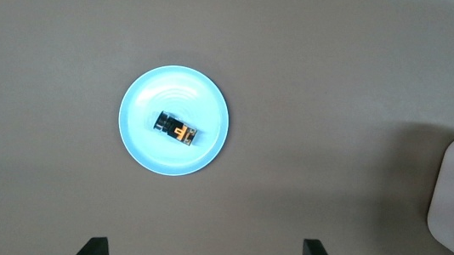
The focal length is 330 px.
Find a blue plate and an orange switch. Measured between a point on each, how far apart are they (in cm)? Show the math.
Blue plate: pixel (134, 134), depth ≈ 57.4 cm
Orange switch: pixel (177, 129), depth ≈ 53.7 cm
Gap across the image ≈ 8.0 cm
Depth gap = 57.4 − 53.7 = 3.7 cm
Total distance = √(gap across the image² + depth gap²) = √(8.0² + 3.7²) = 8.8 cm
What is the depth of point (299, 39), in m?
0.566
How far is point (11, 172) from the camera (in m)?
0.583
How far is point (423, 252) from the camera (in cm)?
58.2
